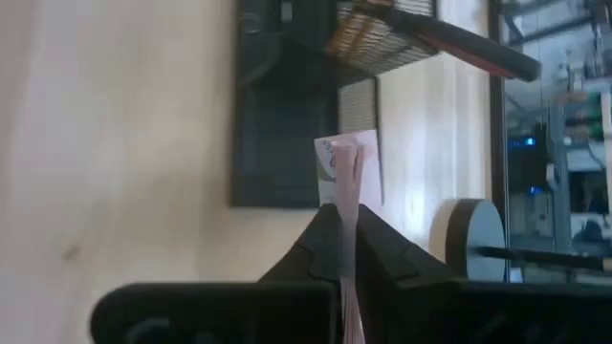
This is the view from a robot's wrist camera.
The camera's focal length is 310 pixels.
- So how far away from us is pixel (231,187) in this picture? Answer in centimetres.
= 22.0
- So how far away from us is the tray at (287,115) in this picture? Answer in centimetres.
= 25.5
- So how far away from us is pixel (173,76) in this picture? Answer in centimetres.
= 19.8
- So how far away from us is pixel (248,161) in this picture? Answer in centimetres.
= 22.8
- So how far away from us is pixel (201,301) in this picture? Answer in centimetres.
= 3.4
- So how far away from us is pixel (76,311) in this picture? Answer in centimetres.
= 15.6
